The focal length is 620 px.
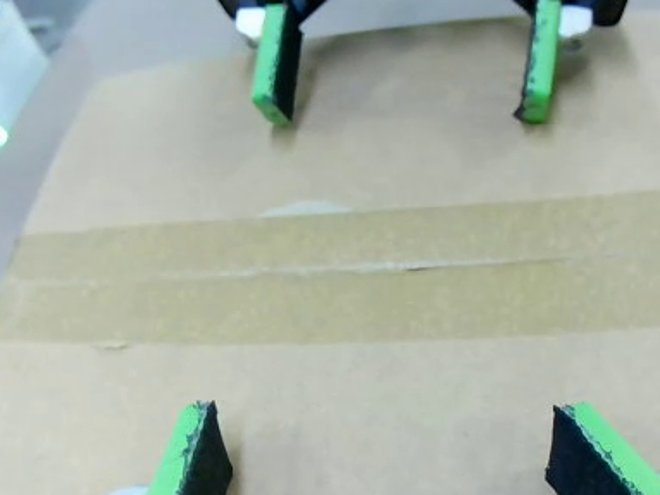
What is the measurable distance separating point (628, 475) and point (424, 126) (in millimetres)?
141

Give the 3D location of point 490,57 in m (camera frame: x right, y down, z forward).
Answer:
(0.060, -0.072, 0.224)

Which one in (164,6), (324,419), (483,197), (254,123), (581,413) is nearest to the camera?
(581,413)

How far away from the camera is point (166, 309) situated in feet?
0.587

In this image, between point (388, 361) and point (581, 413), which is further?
point (388, 361)

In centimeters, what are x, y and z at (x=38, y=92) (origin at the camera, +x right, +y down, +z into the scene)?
(-25.7, -13.6, 50.3)

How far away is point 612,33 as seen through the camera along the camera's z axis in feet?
0.719

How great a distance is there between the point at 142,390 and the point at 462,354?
86 millimetres

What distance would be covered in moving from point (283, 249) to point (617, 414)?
0.338 feet

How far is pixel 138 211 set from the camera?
0.681 feet

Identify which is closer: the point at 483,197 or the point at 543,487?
the point at 543,487

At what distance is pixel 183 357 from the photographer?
0.167 meters

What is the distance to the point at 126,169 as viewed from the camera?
225mm

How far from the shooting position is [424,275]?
16.8 cm

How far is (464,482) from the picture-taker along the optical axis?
0.432 feet

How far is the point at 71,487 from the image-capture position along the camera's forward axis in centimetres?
15.1

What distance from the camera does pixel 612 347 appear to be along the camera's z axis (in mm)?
142

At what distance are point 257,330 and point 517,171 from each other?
0.303 feet

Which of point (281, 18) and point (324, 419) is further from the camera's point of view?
point (281, 18)

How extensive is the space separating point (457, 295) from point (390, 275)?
2.0cm

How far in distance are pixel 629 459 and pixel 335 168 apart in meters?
0.137

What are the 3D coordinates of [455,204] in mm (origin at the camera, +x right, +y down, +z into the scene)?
(37, -13, 185)

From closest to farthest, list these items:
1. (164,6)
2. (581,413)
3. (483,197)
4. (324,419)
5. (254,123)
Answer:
(581,413)
(324,419)
(483,197)
(254,123)
(164,6)
